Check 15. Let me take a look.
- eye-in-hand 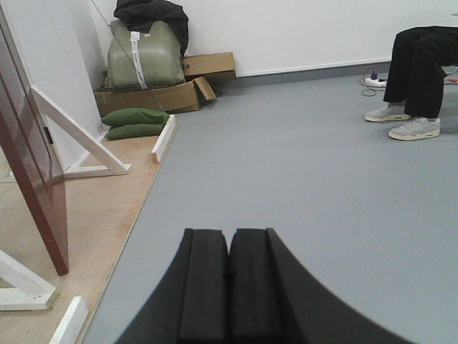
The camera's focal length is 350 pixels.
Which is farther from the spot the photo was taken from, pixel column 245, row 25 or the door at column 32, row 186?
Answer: Pixel column 245, row 25
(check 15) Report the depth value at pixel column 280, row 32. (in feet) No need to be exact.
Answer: 11 feet
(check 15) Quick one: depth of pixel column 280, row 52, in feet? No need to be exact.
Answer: 11 feet
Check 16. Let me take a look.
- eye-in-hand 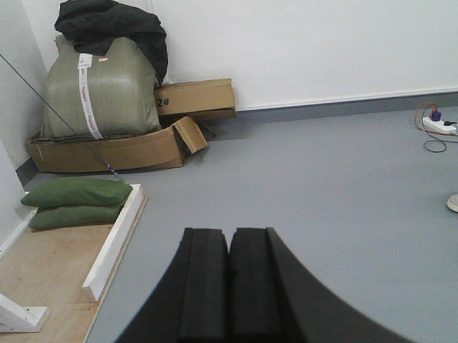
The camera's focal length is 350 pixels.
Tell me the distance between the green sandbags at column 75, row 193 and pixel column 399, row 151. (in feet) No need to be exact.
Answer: 6 feet
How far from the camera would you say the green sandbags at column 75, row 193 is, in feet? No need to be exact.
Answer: 5 feet
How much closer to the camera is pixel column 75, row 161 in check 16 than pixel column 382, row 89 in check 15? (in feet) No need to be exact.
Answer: 3 feet
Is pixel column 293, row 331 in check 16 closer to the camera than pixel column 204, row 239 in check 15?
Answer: Yes
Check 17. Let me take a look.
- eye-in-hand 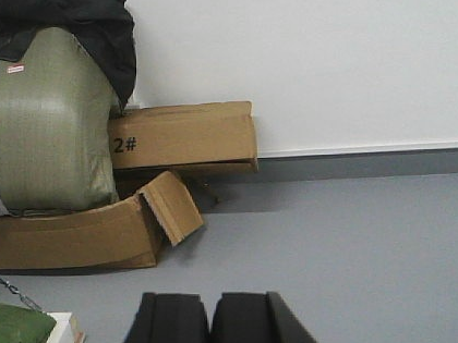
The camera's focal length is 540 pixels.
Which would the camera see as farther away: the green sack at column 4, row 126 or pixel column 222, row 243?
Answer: Pixel column 222, row 243
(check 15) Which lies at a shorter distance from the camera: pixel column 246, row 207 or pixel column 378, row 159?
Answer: Pixel column 246, row 207
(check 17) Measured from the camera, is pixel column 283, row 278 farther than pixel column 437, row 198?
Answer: No
